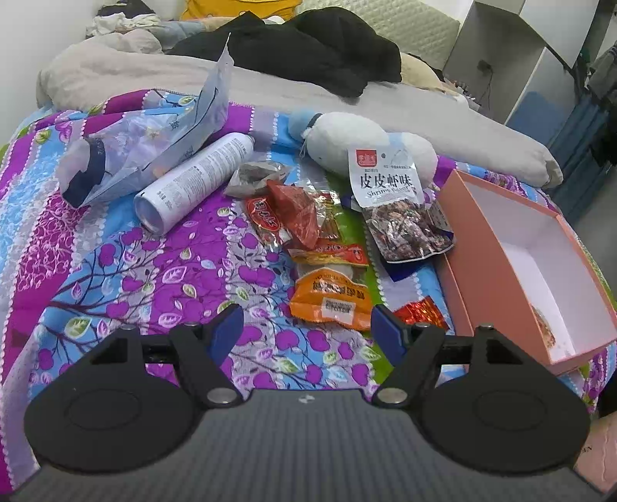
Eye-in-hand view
### In this picture, how far from the camera is the surface at (420, 300)?
A: 30 inches
B: 14 inches
B

### quick check: the surface at (461, 286) or the surface at (205, 14) closer to cam?
A: the surface at (461, 286)
B: the surface at (205, 14)
A

### From the camera's point of view, which is nearer: the surface at (136, 178) or the surface at (390, 233)?
A: the surface at (136, 178)
B: the surface at (390, 233)
A

### What distance separates the surface at (103, 213) from the camera?
A: 11 inches
B: 22 inches
A

### Judge whether the surface at (488, 278) lies more than 4.8 inches away from the camera.
A: Yes
B: No
A

